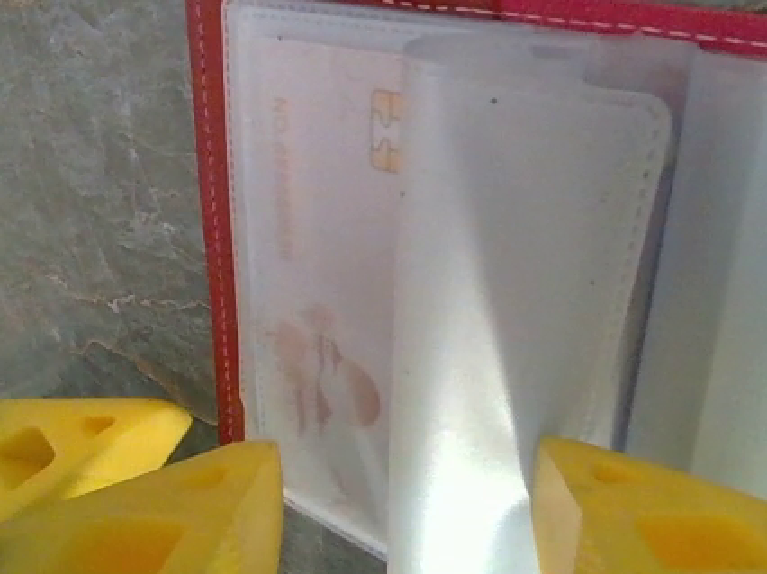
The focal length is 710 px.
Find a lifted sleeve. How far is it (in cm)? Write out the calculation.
Pixel: (469, 375)
Edges: (393, 338), (629, 347)
Apparent size = √((629 − 393)² + (347 − 338)²) = 236 px
Real size ≈ 3.3 cm
Depth = focal length × real size / apparent size = 710 × 3.3 / 236 = 9.9 cm
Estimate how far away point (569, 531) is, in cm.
7.5
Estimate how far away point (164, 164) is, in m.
0.147
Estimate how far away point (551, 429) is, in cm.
9.5
